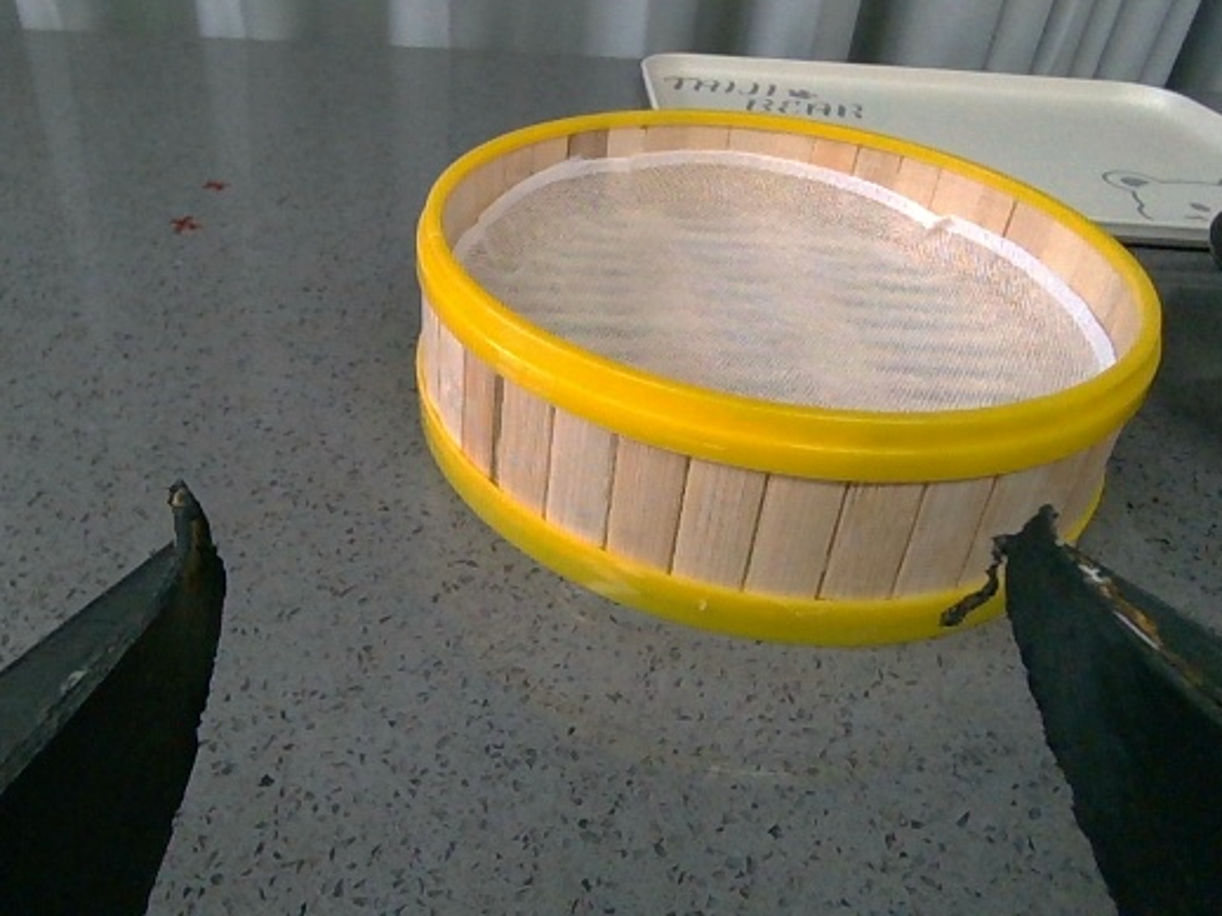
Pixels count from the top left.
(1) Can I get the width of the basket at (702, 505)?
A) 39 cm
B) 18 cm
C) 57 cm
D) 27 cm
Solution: B) 18 cm
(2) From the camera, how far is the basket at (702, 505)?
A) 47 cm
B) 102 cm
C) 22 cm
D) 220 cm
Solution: C) 22 cm
